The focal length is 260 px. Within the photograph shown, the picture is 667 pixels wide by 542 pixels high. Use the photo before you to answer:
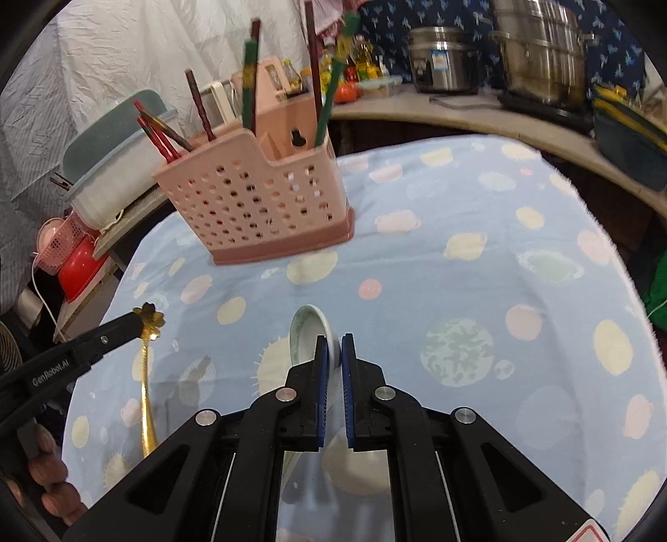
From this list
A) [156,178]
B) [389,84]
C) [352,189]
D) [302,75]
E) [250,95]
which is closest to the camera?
[250,95]

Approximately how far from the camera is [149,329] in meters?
0.153

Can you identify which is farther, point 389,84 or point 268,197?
point 389,84

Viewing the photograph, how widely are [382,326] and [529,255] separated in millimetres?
148

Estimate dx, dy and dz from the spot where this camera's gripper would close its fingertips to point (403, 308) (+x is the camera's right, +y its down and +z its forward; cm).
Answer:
(5.2, -1.5, 6.5)

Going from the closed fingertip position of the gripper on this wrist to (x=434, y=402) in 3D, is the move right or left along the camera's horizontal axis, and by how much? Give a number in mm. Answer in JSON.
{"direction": "right", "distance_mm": 61}

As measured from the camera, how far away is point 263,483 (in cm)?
4.1

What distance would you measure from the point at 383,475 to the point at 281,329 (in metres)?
0.143

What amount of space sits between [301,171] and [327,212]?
0.052m

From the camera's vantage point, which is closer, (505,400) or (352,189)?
(505,400)

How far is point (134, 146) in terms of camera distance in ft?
1.488

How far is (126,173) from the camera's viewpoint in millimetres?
475

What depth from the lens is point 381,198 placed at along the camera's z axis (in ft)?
0.973

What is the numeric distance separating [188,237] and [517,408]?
46.2 centimetres

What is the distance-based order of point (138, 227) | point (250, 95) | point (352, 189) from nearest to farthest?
point (250, 95)
point (352, 189)
point (138, 227)

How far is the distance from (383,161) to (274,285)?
244 mm

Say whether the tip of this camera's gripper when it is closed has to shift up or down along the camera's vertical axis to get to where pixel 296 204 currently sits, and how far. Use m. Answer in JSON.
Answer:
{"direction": "up", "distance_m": 0.109}

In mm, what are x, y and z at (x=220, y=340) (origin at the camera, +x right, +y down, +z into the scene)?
(-110, 57, 226)

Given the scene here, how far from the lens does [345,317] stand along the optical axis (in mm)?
206

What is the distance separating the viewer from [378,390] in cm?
7.7

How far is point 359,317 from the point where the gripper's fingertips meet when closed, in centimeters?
7.5

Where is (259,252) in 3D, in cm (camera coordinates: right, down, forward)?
(-8.6, -3.2, 28.5)

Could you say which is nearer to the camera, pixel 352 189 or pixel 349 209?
pixel 349 209

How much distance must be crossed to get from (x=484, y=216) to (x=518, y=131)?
1.137 ft

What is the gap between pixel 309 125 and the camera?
8.83 inches

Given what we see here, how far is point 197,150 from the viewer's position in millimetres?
183

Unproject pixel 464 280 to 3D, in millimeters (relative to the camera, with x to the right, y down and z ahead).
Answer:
(104, 0, 191)
